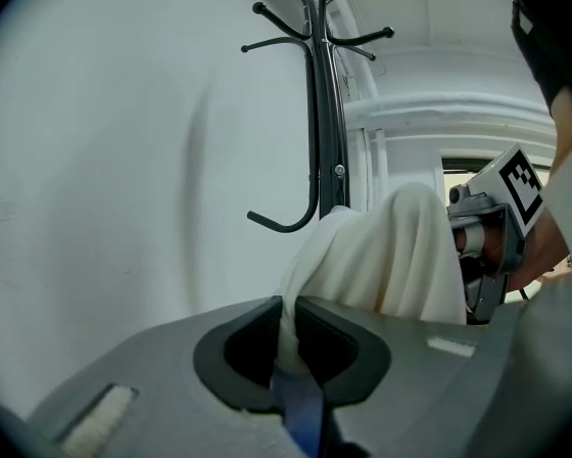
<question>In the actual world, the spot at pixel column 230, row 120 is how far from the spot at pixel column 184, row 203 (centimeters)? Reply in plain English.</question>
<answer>In the real scene, the spot at pixel column 230, row 120 and the spot at pixel column 184, row 203 are separated by 35.9 cm, point to point.</answer>
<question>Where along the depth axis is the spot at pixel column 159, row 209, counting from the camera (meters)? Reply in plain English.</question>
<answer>The spot at pixel column 159, row 209 appears at a camera distance of 0.336 m.</answer>
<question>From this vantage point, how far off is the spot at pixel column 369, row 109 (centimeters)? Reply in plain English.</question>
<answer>Looking through the camera, the spot at pixel column 369, row 109 is about 99.7 cm away.</answer>
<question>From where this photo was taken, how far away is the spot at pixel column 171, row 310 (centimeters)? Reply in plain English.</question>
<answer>Seen from the camera, the spot at pixel column 171, row 310 lies at a depth of 36.4 cm.</answer>
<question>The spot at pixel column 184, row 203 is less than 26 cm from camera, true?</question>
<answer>no</answer>
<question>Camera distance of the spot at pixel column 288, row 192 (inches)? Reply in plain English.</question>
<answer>The distance from the camera to the spot at pixel column 288, row 192 is 33.5 in.</answer>
